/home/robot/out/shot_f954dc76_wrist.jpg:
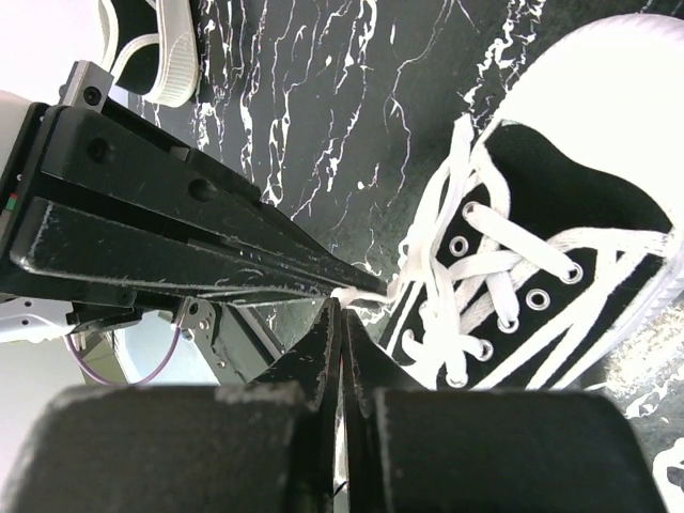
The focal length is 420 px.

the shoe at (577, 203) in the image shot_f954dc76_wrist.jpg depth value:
16 centimeters
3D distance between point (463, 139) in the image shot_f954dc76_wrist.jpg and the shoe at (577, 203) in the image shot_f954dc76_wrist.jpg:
5 centimeters
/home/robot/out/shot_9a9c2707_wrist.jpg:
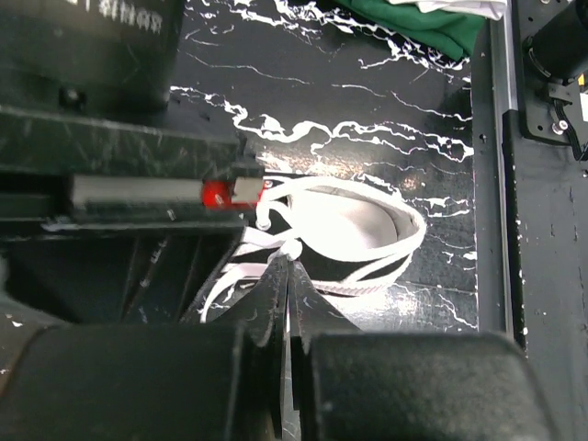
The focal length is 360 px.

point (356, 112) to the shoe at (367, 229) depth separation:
7 centimeters
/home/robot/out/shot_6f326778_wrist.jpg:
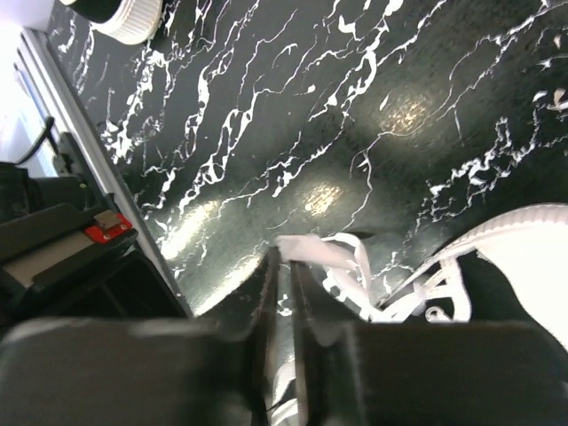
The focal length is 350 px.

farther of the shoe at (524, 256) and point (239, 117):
Point (239, 117)
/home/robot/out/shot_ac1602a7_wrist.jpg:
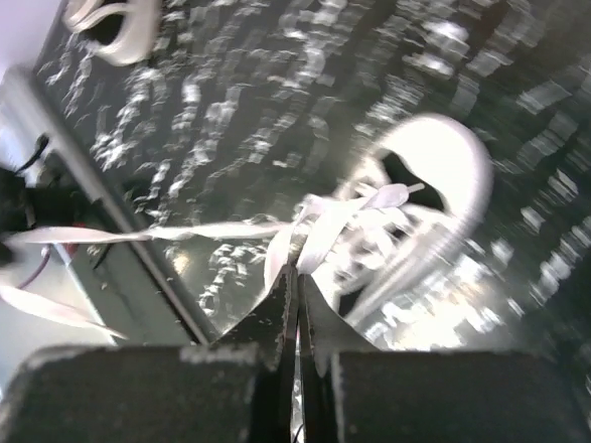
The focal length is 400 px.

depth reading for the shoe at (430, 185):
30 centimeters
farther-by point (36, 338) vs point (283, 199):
25 centimeters
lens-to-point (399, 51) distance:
35 centimeters
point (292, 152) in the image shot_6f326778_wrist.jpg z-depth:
28 centimeters
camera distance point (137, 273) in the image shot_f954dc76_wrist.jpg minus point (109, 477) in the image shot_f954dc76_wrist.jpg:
10 centimeters
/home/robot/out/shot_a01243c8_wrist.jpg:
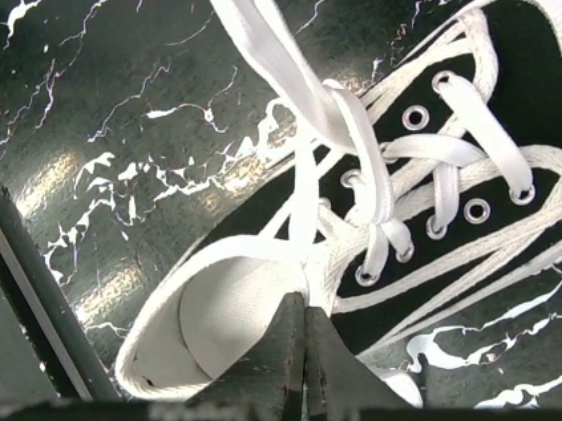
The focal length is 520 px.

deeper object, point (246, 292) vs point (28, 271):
Point (28, 271)
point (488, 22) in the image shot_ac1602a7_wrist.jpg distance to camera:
31 centimeters
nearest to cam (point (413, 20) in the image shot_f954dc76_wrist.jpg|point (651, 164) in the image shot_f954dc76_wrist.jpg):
Point (651, 164) in the image shot_f954dc76_wrist.jpg
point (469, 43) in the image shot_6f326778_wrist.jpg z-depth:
20 centimeters
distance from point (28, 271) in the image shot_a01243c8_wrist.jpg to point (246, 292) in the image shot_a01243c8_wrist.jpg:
20 centimeters
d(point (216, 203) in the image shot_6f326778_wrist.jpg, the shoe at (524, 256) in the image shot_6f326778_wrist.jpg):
25 centimeters
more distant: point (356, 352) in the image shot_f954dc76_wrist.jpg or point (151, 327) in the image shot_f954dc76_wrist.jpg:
Point (151, 327) in the image shot_f954dc76_wrist.jpg
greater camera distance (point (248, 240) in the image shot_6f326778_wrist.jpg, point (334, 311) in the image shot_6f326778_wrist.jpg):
Point (248, 240) in the image shot_6f326778_wrist.jpg
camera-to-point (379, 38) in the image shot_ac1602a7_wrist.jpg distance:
36 centimeters
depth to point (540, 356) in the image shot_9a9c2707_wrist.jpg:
31 centimeters
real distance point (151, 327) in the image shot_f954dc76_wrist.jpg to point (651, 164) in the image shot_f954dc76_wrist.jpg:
77 centimeters
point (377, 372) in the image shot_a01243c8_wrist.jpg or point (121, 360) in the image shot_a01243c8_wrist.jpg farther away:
Point (377, 372) in the image shot_a01243c8_wrist.jpg
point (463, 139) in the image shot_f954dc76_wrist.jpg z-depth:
18 centimeters
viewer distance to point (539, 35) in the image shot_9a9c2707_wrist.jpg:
37 centimeters
